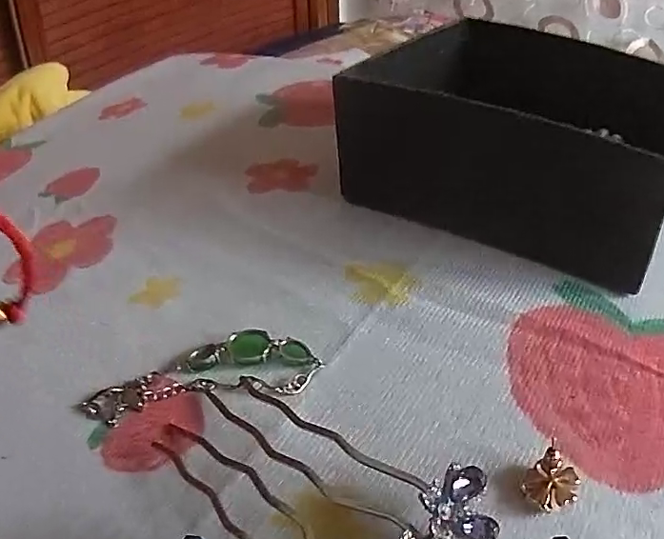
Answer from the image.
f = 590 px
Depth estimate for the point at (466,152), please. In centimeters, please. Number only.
20.0
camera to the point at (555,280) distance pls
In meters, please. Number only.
0.200
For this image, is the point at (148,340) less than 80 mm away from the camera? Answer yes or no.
no
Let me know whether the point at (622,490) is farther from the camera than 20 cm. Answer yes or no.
no
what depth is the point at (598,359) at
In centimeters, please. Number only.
16.8
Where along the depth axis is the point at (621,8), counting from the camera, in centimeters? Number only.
168.0
